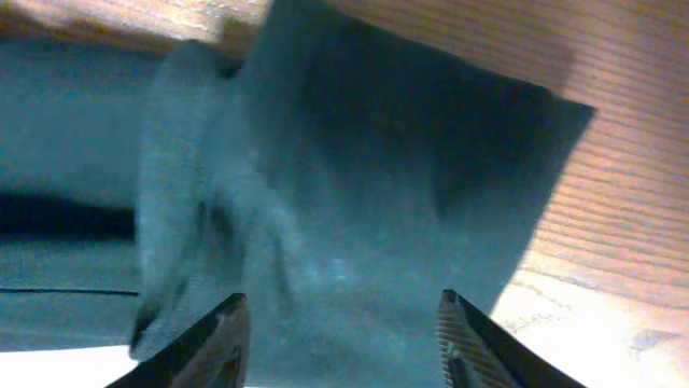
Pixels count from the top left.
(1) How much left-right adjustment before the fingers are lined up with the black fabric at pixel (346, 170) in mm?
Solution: right: 2 mm
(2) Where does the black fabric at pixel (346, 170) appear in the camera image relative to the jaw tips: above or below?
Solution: above
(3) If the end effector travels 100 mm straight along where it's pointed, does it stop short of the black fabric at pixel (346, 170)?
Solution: no
